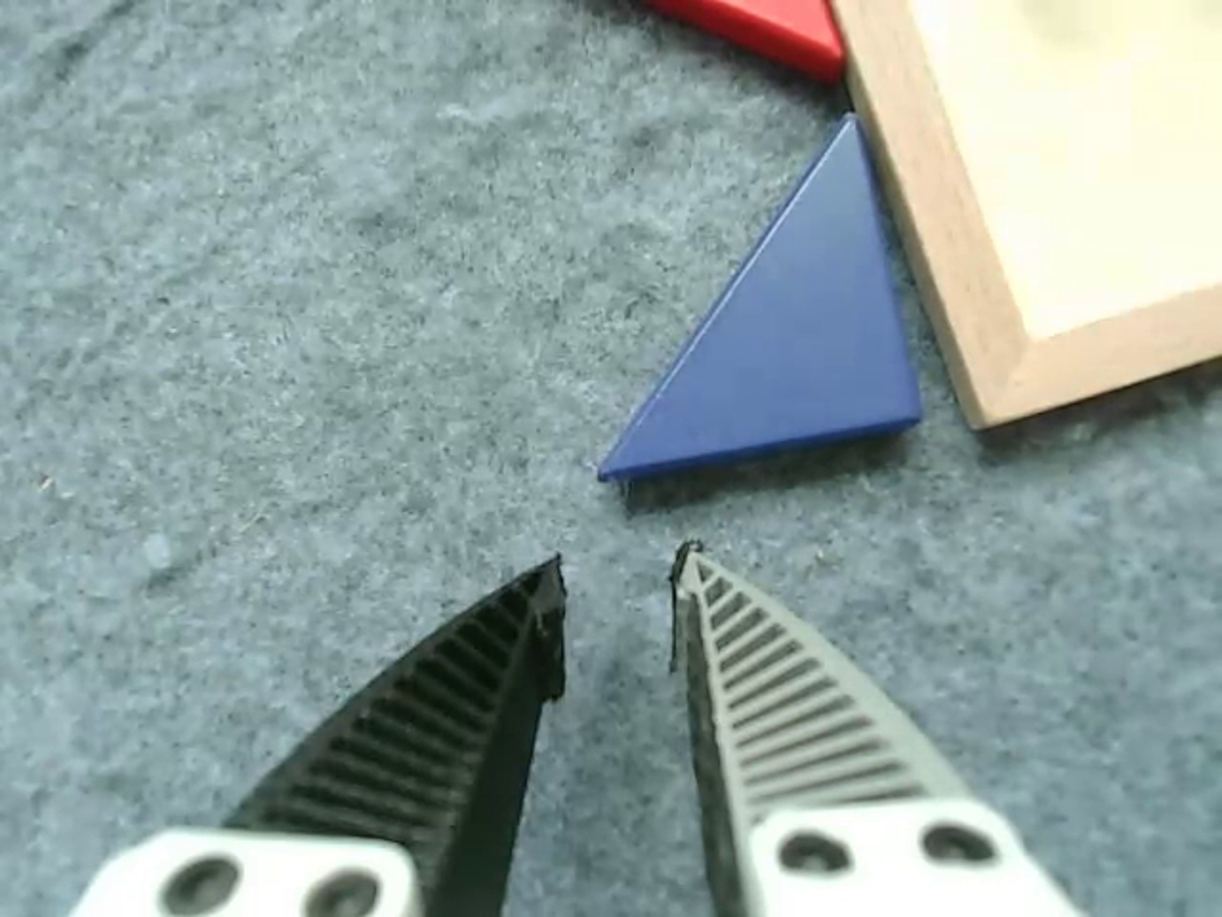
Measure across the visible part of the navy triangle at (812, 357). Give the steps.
Physical size ≈ 3.2 cm
Opposite edges: (723, 294), (907, 425)
Size in the image = √((907 − 723)² + (425 − 294)²) = 226 px
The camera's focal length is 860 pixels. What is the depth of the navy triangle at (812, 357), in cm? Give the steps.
Distance = focal length × physical size / size in the image = 860 × 3.2 / 226 = 12.2 cm
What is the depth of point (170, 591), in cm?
14.7
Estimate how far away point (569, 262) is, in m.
0.141
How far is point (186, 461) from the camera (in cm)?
14.8
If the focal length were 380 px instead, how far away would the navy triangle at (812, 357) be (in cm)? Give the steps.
Distance = focal length × physical size / size in the image = 380 × 3.2 / 226 = 5.4 cm
